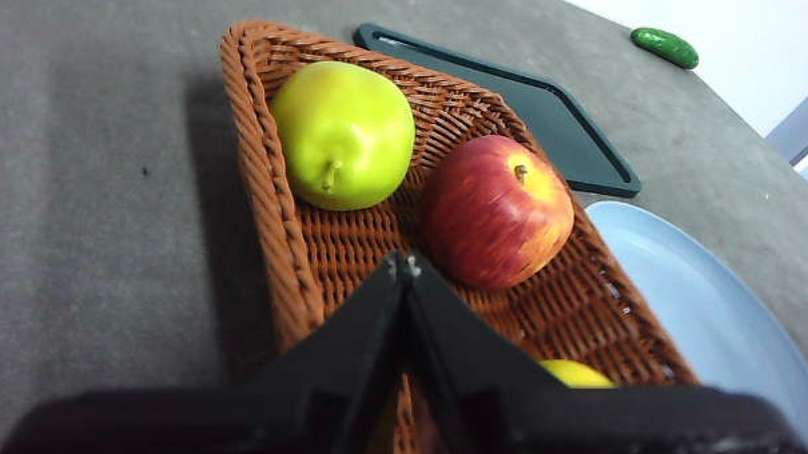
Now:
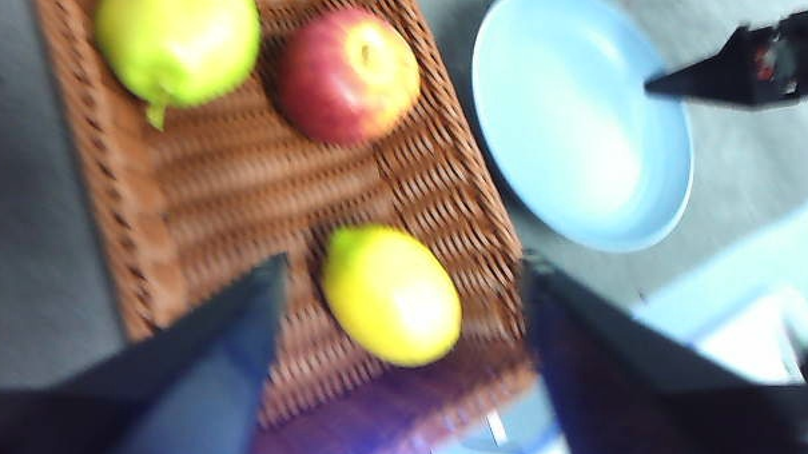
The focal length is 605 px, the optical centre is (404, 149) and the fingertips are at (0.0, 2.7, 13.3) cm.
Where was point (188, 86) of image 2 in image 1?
[355, 166]
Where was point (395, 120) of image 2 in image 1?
[551, 251]
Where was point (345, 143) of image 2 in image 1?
[486, 283]
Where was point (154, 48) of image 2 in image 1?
[332, 124]
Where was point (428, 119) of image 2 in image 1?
[578, 267]
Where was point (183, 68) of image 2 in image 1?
[358, 143]
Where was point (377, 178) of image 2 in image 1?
[519, 338]
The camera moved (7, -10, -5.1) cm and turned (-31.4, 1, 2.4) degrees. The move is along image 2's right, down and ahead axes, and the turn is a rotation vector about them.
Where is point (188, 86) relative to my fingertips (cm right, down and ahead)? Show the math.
In image 1: (355, 166)
Lens distortion: small
Without the rotation = (355, 166) rotated by (31.4, -1, -2.4) degrees = (329, -195)
Parallax in y = -195 − 86 = -281 px
Pixels from centre = -195 − 149 = -344 px
Depth = (focal length × move down − pixels from centre × move ahead) / parallax = (605 × (-10) − (-344) × (-5.1)) / (-281) = (-6050 − 1754.4) / (-281) = -7804.4 / (-281) = 27.8 cm
Right of the camera = (x − centre x) × depth / focal length = (188 − 404) × 27.8 / 605 = -9.9 cm
Down from the camera = (y − centre y) × depth / focal length = (86 − 149) × 27.8 / 605 = -2.9 cm
From the fingertips = (right, down, depth) − fingertips = (-9.9, -2.9, 27.8) − (0.0, 2.7, 13.3) = (-9.9, -5.6, 14.5) cm
Would the fingertips close on that exact spot? no
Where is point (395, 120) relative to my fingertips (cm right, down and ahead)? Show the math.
In image 1: (551, 251)
Lens distortion: small
Without the rotation = (551, 251) rotated by (31.4, -1, -2.4) degrees = (546, -100)
Parallax in y = -100 − 120 = -220 px
Pixels from centre = -100 − 149 = -249 px
Depth = (focal length × move down − pixels from centre × move ahead) / parallax = (605 × (-10) − (-249) × (-5.1)) / (-220) = (-6050 − 1269.9) / (-220) = -7319.9 / (-220) = 33.3 cm
Right of the camera = (x − centre x) × depth / focal length = (395 − 404) × 33.3 / 605 = -0.5 cm
Down from the camera = (y − centre y) × depth / focal length = (120 − 149) × 33.3 / 605 = -1.6 cm
From the fingertips = (right, down, depth) − fingertips = (-0.5, -1.6, 33.3) − (0.0, 2.7, 13.3) = (-0.5, -4.3, 20.0) cm
Would the fingertips close on that exact spot? no
